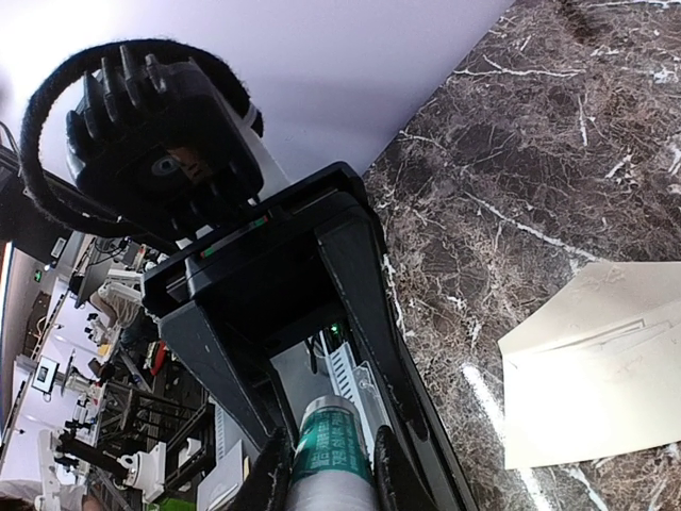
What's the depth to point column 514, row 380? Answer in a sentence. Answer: Relative to the camera, point column 514, row 380 sits at a depth of 29 cm.
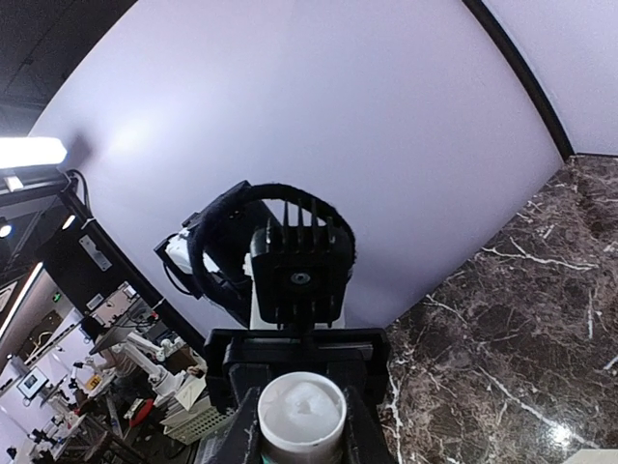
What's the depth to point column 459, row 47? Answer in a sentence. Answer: Relative to the camera, point column 459, row 47 sits at a depth of 60 cm.
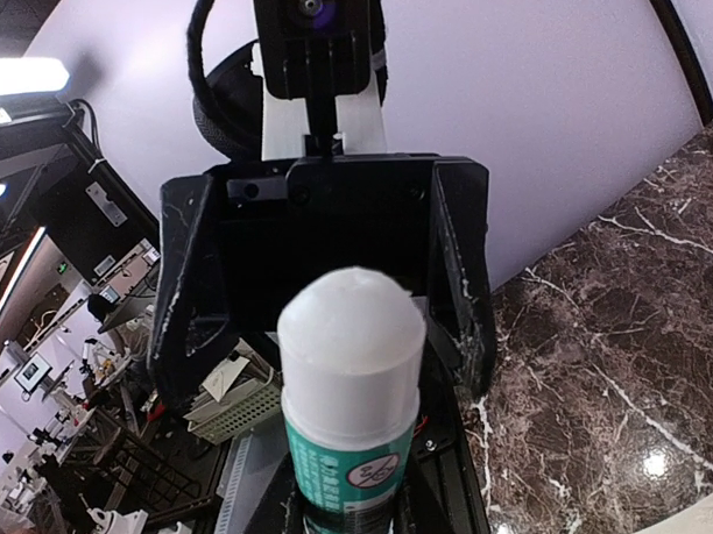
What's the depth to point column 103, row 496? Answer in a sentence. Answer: Relative to the camera, point column 103, row 496 sits at a depth of 233 cm.
